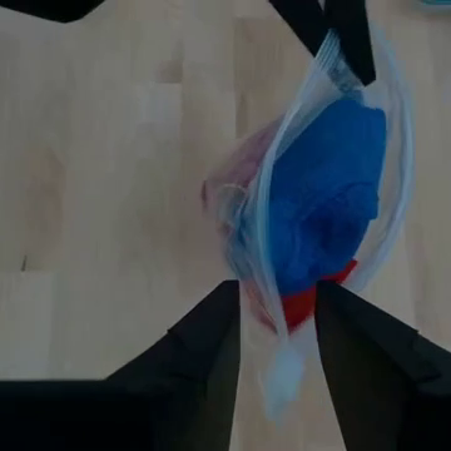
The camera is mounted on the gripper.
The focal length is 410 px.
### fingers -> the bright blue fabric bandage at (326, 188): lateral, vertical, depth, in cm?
right 1.5; up 2.5; forward 1.9

